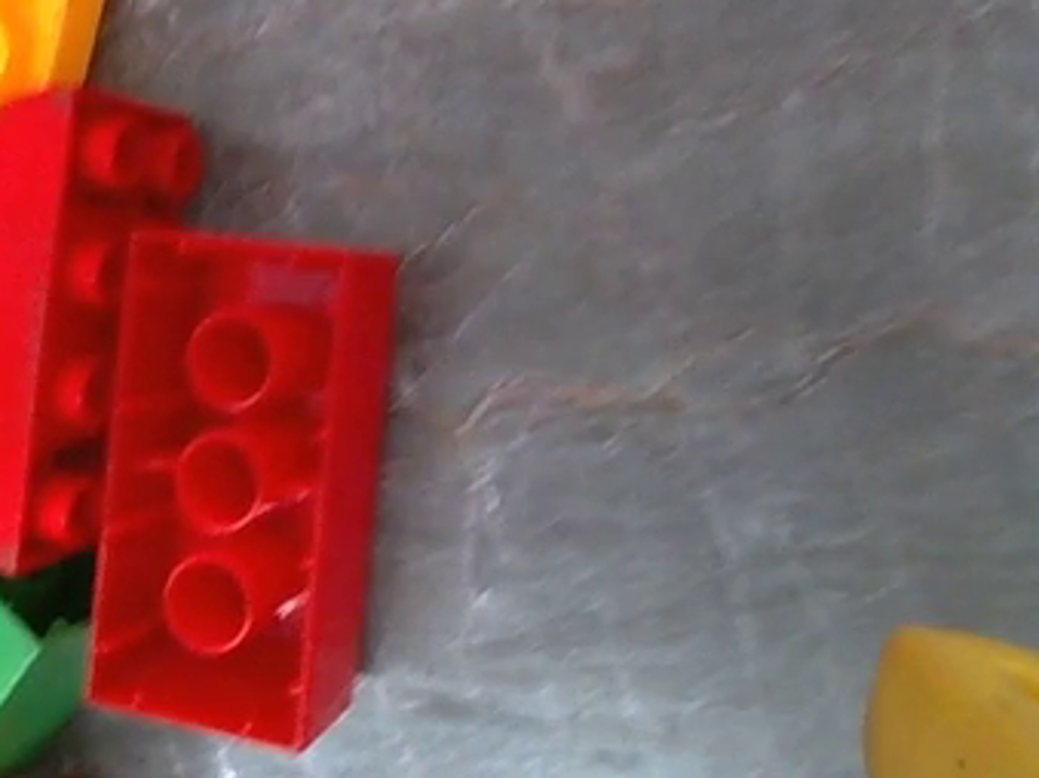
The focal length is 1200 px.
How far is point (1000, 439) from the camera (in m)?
0.147
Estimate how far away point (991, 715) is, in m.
0.076
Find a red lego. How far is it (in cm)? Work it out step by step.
Location: (255, 344)
Edges: (215, 731), (266, 244)
Size in the image = sqrt((266 - 215)**2 + (731 - 244)**2) = 490 px
True size ~ 6.3 cm
Distance from the camera = focal length * true size / size in the image = 1200 * 6.3 / 490 = 15.4 cm
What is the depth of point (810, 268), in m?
0.155
